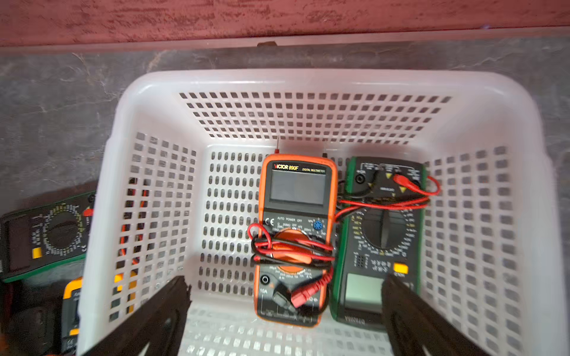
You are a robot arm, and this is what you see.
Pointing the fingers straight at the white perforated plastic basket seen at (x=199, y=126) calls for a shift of 10 cm to the left and 3 cm up.
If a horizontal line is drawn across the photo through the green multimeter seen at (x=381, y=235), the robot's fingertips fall below it.
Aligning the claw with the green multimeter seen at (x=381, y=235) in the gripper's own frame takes 10 cm to the right and 6 cm down.
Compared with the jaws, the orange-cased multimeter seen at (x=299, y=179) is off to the right.
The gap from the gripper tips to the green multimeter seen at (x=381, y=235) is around 15 cm.
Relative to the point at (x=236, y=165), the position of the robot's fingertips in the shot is lower.
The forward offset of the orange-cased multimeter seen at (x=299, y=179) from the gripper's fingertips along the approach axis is 13 cm.
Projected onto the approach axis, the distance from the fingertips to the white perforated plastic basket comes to 17 cm.
